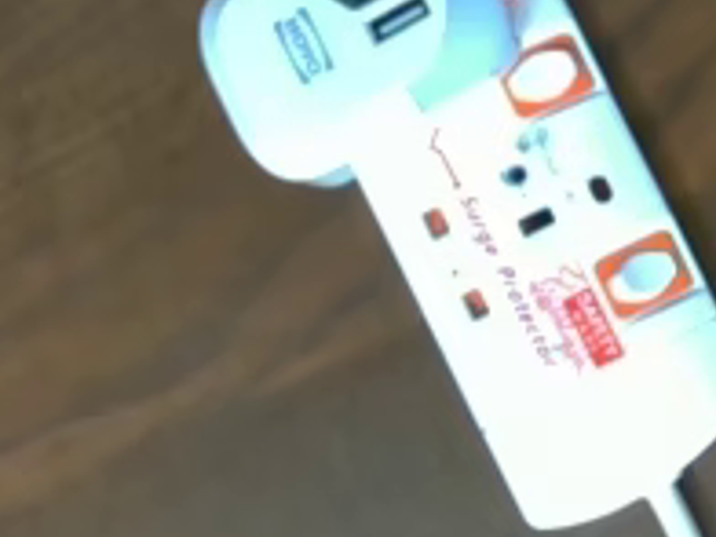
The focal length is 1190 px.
the white adapter at pixel (294, 63) observed depth (inches) = 10.6
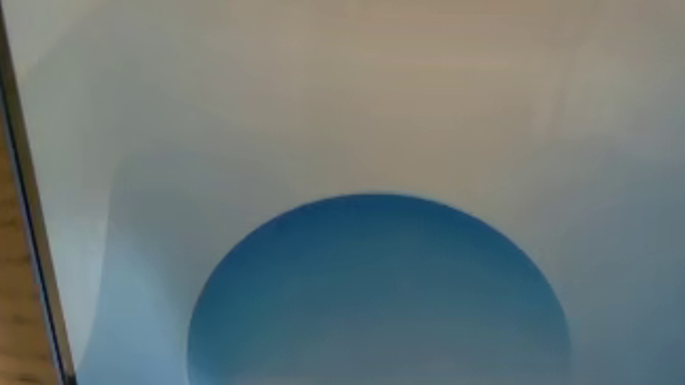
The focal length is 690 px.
the phone at pixel (379, 195) observed depth (inches) = 2.8
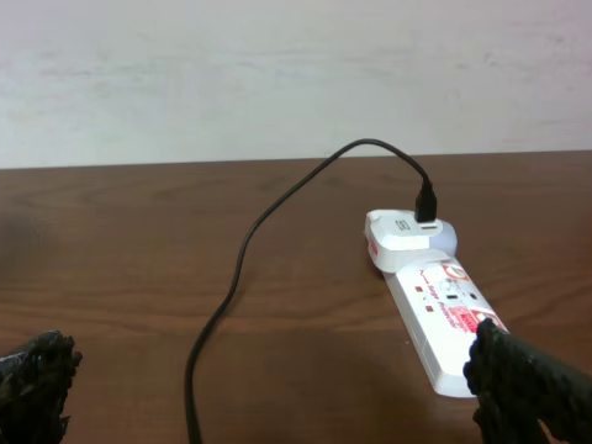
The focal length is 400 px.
the socket at pixel (437, 310) observed depth (inches) = 12.2
